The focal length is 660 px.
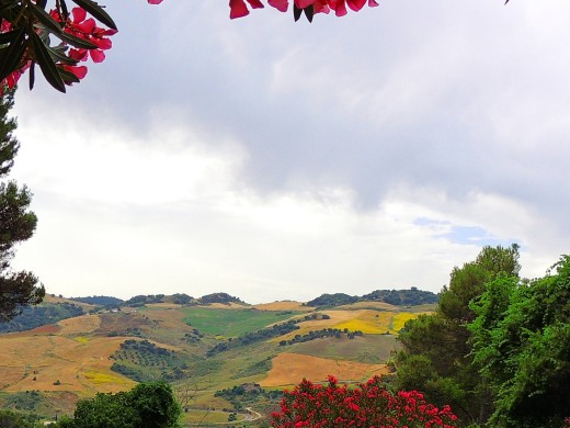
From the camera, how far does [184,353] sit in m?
72.4

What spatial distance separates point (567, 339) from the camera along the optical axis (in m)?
13.8

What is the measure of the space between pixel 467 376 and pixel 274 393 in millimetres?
22228

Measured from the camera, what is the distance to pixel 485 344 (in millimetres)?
17203

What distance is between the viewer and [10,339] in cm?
7203

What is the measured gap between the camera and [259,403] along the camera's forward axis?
41.9m

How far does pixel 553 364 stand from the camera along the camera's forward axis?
545 inches

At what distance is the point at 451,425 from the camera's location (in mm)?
8537

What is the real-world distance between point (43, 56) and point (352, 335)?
72.5m

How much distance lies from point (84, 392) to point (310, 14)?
183ft

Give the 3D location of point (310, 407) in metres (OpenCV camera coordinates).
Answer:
(0.32, 2.45, 8.17)

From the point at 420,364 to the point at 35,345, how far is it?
55.0 m

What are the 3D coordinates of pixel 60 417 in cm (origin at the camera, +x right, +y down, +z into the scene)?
(-421, 382, 1176)

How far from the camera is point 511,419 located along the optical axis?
1452 cm

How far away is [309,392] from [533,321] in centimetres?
866

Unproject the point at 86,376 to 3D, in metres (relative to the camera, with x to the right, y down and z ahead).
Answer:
(-17.84, 14.58, 56.59)

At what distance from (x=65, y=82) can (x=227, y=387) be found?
180 feet

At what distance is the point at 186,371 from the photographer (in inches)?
2440
